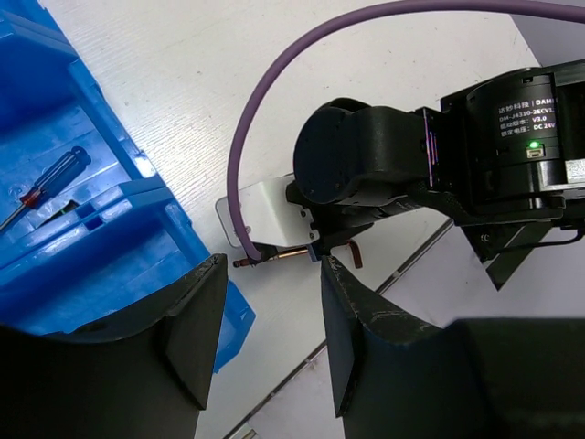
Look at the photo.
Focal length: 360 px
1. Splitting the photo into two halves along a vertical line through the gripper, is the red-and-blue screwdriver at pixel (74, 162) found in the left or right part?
left
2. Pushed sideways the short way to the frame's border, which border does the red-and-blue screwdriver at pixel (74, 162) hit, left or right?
left
